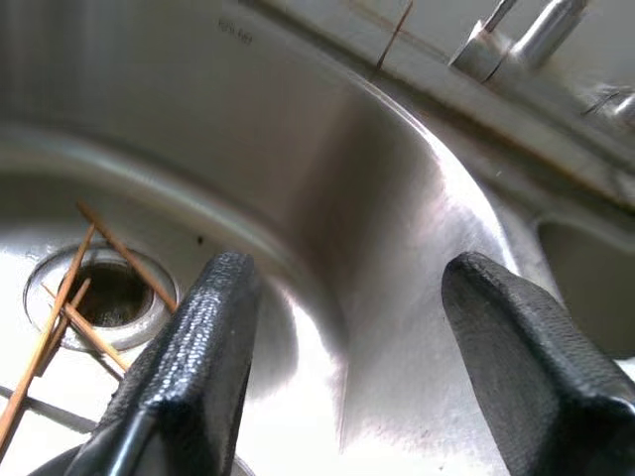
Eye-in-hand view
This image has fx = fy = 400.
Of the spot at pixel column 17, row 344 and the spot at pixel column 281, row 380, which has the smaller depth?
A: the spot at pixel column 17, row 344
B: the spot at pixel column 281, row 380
A
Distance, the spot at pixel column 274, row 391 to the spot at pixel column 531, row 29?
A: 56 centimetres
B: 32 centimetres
B
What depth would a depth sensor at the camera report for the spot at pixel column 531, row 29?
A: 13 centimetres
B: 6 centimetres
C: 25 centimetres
C
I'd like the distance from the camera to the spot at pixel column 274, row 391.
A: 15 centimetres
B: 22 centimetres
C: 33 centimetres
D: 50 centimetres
C
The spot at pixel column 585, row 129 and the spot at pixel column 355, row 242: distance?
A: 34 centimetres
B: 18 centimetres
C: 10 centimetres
B
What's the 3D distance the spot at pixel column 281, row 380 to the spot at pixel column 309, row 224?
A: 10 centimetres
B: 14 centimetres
B
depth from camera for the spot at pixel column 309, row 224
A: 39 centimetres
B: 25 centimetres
A
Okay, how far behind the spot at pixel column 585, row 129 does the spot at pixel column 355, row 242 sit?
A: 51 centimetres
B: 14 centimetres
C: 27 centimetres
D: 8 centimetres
D
